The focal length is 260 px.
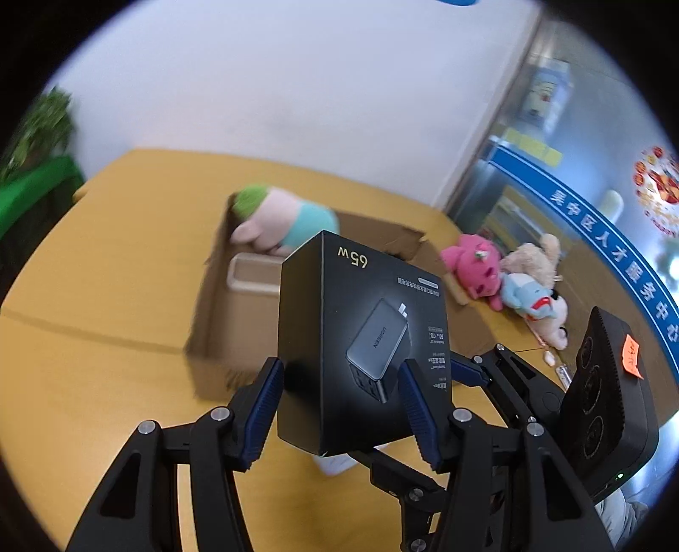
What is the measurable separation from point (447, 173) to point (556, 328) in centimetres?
80.0

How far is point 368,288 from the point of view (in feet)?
0.378

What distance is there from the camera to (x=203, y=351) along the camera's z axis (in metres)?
0.257

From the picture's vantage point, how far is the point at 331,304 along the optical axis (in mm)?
103

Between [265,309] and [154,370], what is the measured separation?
0.178m

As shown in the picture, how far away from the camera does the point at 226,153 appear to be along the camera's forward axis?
76.9cm

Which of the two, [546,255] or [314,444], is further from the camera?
[546,255]

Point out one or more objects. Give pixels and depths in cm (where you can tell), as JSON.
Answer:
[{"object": "white wall", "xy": [297, 85], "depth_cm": 65.4}, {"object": "table", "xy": [106, 276]}, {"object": "open cardboard carton", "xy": [238, 323], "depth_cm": 32.8}, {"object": "beige tray", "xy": [255, 272], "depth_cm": 40.0}, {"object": "black charger box", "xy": [361, 340], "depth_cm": 10.6}]

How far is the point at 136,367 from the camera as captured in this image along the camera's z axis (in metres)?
0.230

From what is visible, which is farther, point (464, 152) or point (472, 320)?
point (464, 152)

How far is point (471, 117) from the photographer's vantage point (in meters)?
0.823

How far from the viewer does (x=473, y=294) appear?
620 mm

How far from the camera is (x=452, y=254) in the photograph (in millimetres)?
673

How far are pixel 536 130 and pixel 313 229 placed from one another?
1.051m

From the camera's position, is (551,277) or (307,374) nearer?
(307,374)

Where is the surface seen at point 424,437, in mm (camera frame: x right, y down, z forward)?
(27, 46, 72)

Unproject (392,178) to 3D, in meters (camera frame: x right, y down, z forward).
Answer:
(0.215, -0.484, 1.001)

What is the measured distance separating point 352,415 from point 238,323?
0.889 ft
